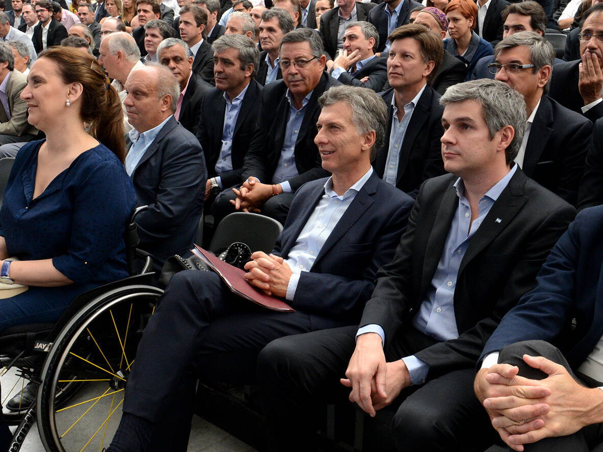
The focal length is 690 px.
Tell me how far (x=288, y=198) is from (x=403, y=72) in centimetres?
82

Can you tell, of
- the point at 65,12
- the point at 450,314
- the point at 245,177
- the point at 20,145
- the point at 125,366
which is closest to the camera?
the point at 450,314

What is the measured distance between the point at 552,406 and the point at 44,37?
30.3 feet

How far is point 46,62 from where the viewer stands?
2.40 metres

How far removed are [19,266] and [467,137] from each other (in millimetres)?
1469

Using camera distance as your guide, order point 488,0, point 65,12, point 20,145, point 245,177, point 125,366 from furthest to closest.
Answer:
1. point 65,12
2. point 488,0
3. point 20,145
4. point 245,177
5. point 125,366

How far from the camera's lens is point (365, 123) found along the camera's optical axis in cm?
237

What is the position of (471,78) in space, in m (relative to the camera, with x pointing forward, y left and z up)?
(4.21, -1.04, 0.91)

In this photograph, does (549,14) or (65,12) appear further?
(65,12)

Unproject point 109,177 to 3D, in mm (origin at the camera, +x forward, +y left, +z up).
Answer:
(2361, 638, 162)

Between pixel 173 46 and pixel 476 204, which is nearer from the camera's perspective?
pixel 476 204

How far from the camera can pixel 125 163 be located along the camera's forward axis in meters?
2.94

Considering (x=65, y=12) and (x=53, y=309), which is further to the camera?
(x=65, y=12)

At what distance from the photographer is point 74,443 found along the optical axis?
260 centimetres

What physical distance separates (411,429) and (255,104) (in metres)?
2.72

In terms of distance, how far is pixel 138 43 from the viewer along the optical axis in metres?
7.05

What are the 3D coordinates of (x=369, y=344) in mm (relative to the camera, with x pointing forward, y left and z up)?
(1858, -185, -319)

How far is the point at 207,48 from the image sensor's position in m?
5.60

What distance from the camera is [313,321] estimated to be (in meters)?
2.16

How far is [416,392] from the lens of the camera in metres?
1.72

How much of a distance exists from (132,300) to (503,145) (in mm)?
1268

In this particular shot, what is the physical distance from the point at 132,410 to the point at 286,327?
50 cm

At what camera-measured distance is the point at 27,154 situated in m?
2.53
